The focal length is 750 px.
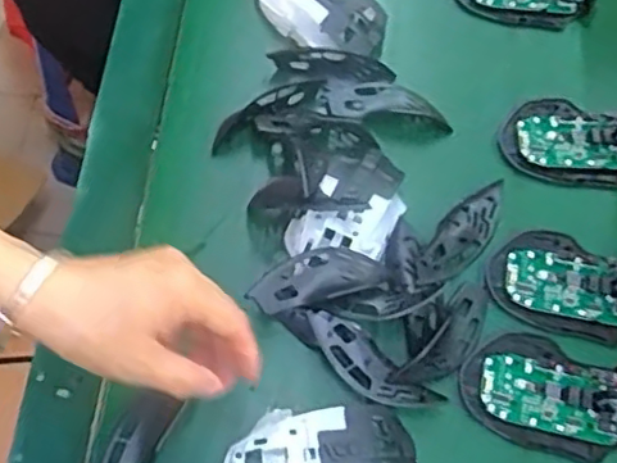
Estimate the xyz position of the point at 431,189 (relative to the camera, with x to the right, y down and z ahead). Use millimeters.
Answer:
(91, -32, 566)

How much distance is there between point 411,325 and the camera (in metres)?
0.519

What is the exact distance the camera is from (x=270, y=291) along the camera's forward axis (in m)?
0.506

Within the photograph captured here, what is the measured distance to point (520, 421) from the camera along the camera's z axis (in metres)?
0.495

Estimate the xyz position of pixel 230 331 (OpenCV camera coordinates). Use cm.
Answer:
(-4.1, 5.2, 38.9)

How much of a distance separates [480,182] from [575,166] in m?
0.074

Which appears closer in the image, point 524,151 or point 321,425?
point 321,425

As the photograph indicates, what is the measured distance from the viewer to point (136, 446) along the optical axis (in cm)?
47.0

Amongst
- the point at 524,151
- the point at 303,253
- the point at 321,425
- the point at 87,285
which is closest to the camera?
the point at 87,285

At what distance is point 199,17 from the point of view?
2.086 feet

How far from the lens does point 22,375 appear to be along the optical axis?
2.876 feet

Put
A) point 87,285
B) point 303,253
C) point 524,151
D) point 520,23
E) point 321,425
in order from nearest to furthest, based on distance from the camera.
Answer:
1. point 87,285
2. point 321,425
3. point 303,253
4. point 524,151
5. point 520,23

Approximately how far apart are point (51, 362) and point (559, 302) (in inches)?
13.75

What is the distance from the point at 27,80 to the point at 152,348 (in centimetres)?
127.8

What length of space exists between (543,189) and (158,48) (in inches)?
12.92

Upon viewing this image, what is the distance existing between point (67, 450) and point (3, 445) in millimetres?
409

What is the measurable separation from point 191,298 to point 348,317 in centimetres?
15.7

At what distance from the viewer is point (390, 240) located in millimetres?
535

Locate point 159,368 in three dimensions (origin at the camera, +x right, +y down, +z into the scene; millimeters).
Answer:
(-73, 68, 367)

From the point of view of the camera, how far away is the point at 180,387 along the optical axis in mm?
379

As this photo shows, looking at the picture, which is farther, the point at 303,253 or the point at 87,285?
the point at 303,253

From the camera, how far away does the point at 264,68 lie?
2.000 feet
